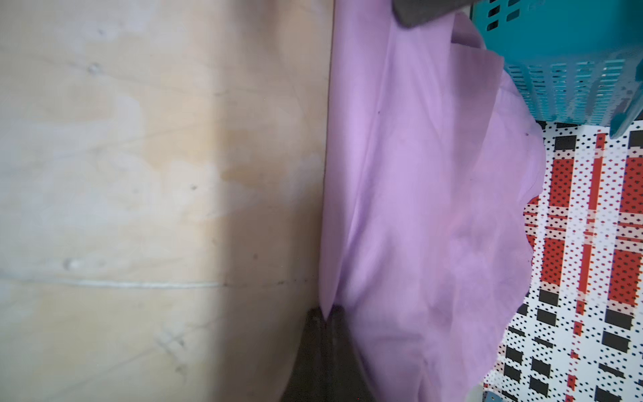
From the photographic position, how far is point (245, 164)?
0.073 m

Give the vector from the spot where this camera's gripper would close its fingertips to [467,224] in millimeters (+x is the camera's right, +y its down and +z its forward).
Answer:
(98, -35, 58)

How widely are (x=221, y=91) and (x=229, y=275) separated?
5.3 centimetres

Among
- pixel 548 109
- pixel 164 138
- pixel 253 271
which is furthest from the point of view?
pixel 548 109

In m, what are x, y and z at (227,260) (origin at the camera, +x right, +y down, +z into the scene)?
(-0.030, 0.018, 0.072)

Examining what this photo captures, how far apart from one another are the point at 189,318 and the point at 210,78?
6.5 cm

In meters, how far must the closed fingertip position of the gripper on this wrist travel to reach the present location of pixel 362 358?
0.021

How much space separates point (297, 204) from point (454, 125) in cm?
10.0

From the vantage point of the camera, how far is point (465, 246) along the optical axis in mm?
153

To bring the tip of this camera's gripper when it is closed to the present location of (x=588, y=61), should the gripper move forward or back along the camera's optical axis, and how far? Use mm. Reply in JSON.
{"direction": "forward", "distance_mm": 63}

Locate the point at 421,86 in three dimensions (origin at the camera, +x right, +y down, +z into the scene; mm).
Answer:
(42, -44, 95)

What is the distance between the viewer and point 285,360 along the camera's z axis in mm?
91

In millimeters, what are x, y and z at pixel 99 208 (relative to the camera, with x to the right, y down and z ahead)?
(-52, 2, 52)

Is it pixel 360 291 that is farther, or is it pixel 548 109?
pixel 548 109

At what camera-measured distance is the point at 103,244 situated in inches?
2.09

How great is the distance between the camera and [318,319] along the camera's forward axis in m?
0.086

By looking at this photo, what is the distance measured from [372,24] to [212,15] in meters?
0.052

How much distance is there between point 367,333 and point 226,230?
7.0 cm

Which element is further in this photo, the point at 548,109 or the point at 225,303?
the point at 548,109

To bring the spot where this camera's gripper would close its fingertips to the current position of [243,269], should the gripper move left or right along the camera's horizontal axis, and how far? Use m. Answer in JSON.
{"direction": "left", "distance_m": 0.027}

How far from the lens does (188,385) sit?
0.068 metres

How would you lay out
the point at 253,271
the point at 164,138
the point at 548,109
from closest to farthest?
the point at 164,138 < the point at 253,271 < the point at 548,109

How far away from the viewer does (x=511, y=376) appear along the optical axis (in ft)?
1.296

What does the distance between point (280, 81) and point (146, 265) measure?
66 mm

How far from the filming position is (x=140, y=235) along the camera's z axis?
57mm

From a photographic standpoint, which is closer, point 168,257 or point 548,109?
point 168,257

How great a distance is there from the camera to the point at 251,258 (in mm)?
78
